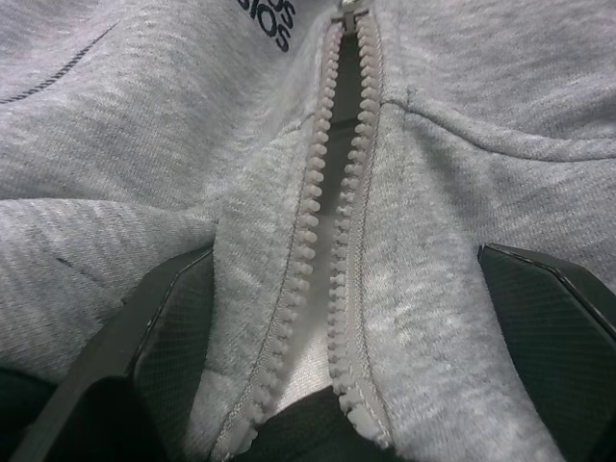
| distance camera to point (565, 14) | 11 centimetres. |
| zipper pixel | (355, 156) |
